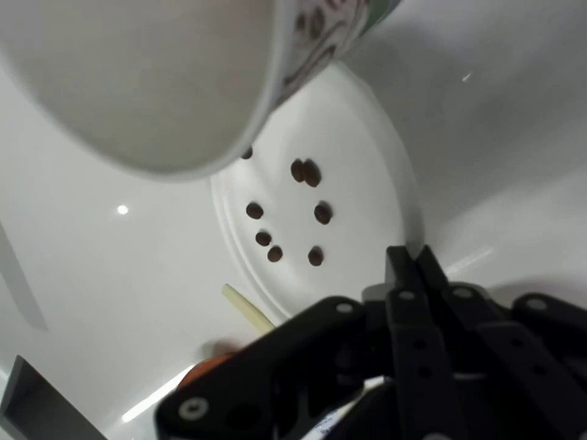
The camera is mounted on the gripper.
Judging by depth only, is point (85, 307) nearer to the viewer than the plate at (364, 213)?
nope
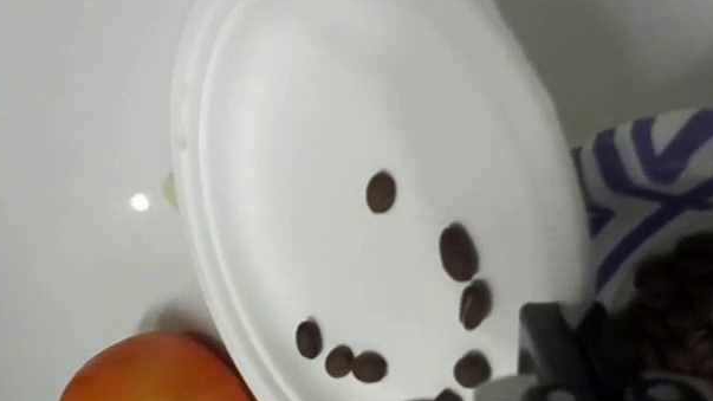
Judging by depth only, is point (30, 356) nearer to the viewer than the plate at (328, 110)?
nope
